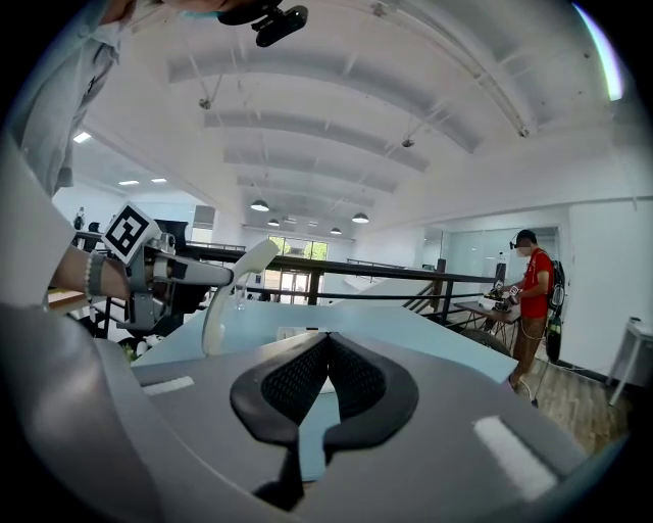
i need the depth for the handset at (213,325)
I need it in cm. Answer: 17.9
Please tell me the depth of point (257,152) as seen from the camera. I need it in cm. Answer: 361.0
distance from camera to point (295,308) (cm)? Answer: 80.7
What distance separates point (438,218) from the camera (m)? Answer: 3.123
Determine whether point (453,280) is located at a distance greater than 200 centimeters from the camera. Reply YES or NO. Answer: NO
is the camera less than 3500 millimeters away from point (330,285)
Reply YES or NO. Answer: NO
